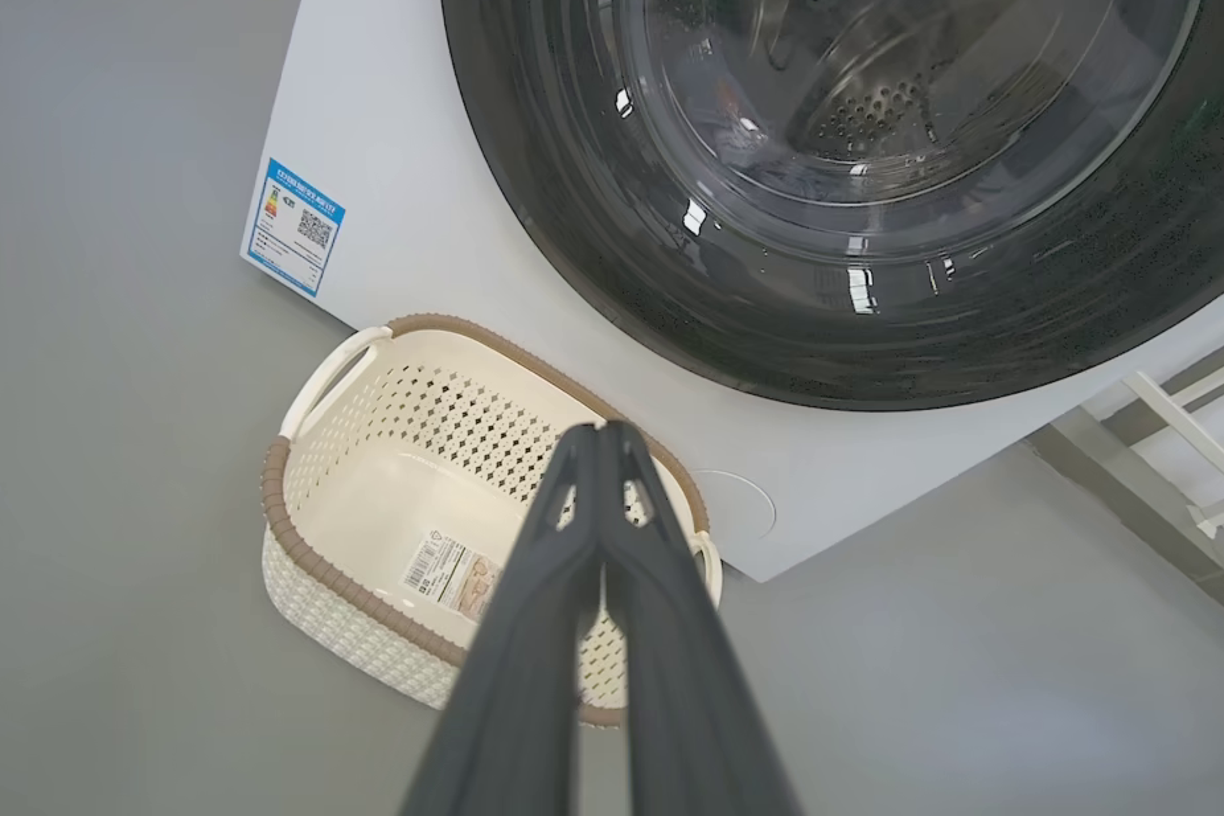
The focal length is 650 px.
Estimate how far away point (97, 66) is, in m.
0.605
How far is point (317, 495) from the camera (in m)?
0.467
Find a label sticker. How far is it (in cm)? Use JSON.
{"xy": [299, 216], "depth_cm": 49.8}
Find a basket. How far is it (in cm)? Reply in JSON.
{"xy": [411, 450], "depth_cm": 53.2}
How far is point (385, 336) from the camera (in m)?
0.426
